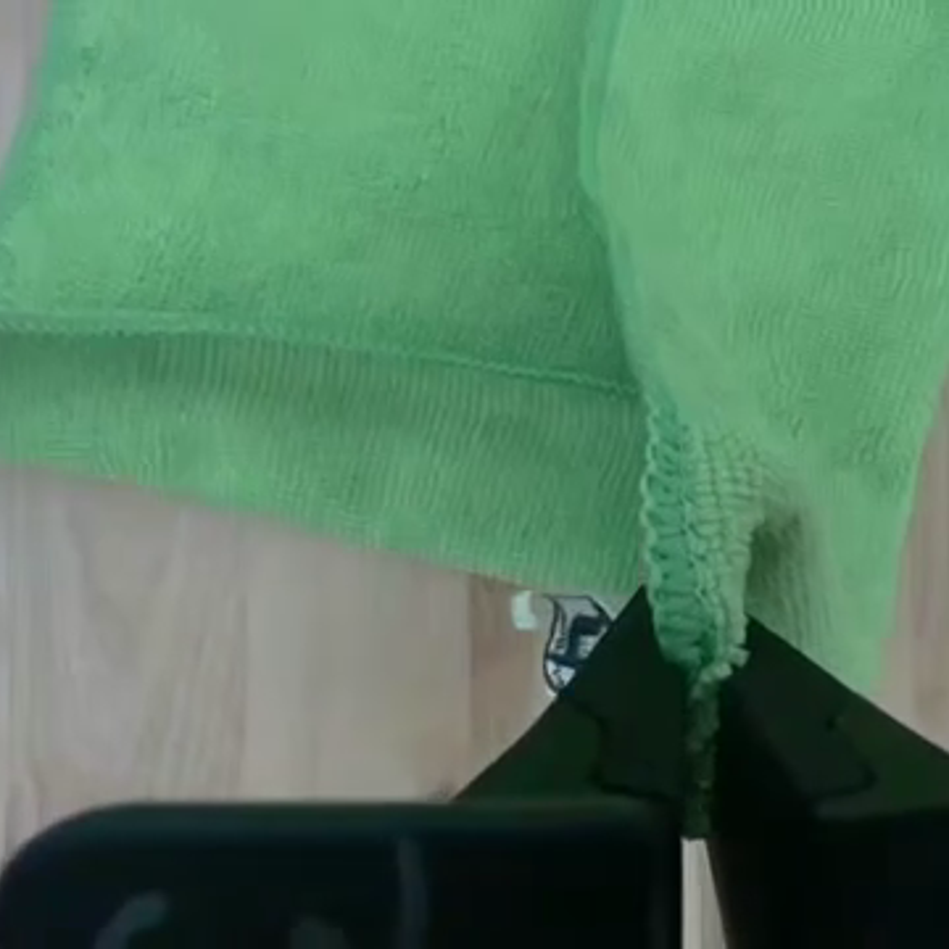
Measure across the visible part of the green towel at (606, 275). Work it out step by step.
Physical span ≈ 19.3 cm
Edge pixels: (28, 120), (944, 367)
Span in the image = sqrt((944 - 28)^2 + (367 - 120)^2) = 949 px
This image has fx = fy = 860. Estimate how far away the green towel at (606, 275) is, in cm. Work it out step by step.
Depth = focal length * physical span / span in the image = 860 * 19.3 / 949 = 17.5 cm
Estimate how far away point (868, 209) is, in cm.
17.5
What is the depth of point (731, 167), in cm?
17.4
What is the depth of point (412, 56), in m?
0.175
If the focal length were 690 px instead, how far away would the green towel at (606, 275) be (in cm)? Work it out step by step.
Depth = focal length * physical span / span in the image = 690 * 19.3 / 949 = 14.0 cm
